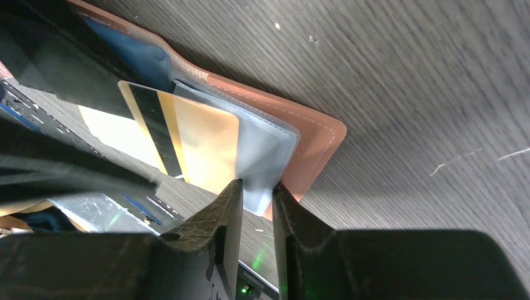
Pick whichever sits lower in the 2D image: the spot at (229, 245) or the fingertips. the spot at (229, 245)
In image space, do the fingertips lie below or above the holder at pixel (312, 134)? below
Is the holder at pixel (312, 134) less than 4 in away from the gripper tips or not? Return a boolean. true
